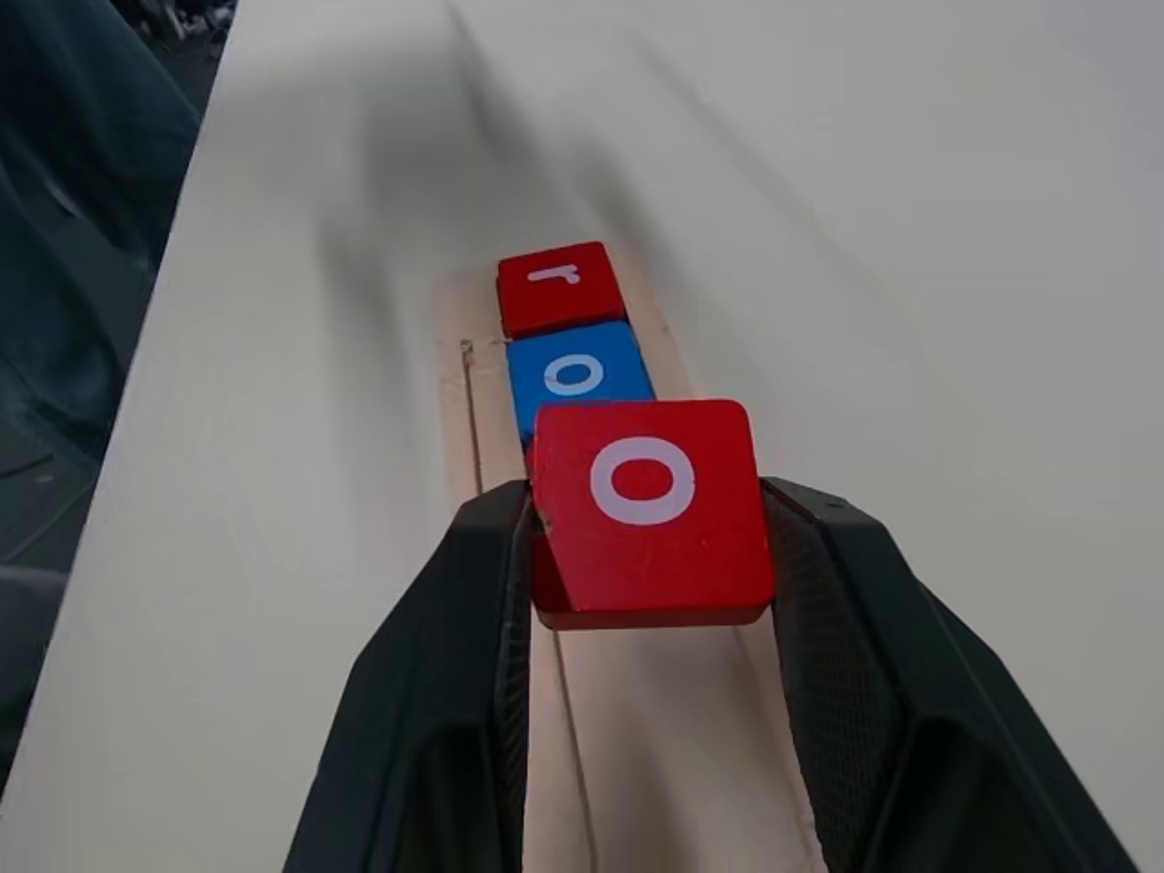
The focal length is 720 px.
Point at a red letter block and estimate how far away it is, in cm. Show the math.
Position in the image: (648, 501)
Edges: (649, 402), (655, 627)
Apparent span = √((655 − 649)² + (627 − 402)²) = 225 px
Actual span ≈ 3.2 cm
Distance = focal length × actual span / apparent span = 720 × 3.2 / 225 = 10.2 cm
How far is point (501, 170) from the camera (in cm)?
25.4
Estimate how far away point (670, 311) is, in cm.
19.8
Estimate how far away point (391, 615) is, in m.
0.069
